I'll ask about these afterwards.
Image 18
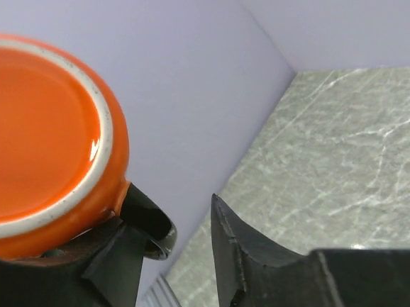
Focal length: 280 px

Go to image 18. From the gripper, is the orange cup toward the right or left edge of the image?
left
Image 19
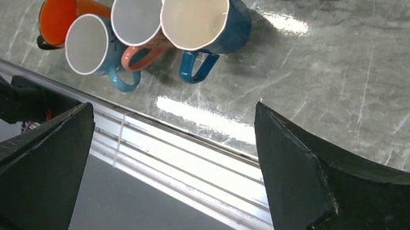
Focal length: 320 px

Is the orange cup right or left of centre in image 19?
left
